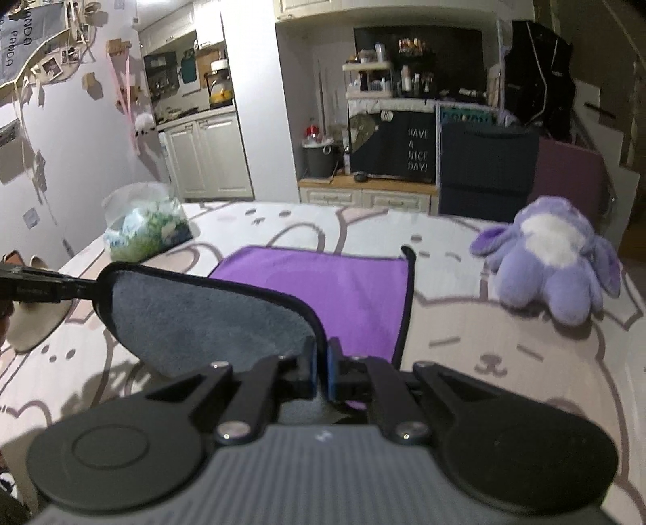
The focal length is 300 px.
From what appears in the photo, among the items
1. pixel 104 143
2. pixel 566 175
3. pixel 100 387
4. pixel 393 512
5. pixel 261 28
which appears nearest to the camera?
pixel 393 512

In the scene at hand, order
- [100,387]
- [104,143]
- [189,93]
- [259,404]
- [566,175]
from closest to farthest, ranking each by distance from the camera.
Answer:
[259,404], [100,387], [104,143], [566,175], [189,93]

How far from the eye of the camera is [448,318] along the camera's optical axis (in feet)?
1.062

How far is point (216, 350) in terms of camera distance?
7.04 inches

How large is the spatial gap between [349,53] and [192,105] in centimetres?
172.6

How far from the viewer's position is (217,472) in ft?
0.139

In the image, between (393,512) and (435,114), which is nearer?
(393,512)

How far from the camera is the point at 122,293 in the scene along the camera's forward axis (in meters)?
0.236

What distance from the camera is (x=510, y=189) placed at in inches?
37.48

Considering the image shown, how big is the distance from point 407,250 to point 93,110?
1.171 metres

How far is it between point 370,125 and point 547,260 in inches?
73.65

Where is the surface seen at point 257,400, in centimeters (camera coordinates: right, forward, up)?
(-1.6, 6.8, -3.1)

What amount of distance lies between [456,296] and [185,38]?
2.986 metres

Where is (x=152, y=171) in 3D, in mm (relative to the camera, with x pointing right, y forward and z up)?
(-740, 1102, 448)

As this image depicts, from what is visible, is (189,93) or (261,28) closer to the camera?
(261,28)

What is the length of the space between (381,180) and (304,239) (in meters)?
1.748

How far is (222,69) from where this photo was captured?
75.06 inches

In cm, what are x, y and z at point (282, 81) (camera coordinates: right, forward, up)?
(-28.5, 176.6, 133.5)

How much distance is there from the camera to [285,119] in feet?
6.384

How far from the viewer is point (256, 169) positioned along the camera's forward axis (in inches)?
90.23

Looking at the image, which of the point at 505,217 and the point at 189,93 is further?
the point at 189,93

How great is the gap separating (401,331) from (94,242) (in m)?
0.785

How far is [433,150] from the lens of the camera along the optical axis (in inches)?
70.41
